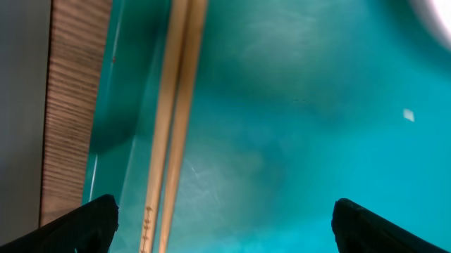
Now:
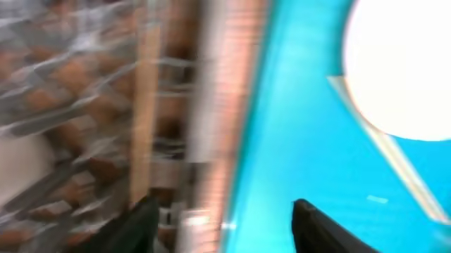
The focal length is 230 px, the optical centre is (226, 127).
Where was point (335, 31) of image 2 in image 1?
out of view
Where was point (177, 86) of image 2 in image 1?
out of view
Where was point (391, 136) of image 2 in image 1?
out of view
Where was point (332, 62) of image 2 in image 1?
out of view
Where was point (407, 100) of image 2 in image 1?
out of view
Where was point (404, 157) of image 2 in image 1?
out of view
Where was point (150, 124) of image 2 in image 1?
out of view
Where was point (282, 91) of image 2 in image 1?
out of view
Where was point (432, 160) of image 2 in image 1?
out of view
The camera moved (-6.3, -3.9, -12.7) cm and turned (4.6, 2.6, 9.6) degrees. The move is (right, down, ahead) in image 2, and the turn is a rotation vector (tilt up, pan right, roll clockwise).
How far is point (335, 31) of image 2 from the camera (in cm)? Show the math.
In image 1: out of view, so can't triangulate
Depth by eye ≈ 22.6 cm
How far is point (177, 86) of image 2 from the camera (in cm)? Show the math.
In image 1: out of view, so can't triangulate
Depth by eye ≈ 21.5 cm
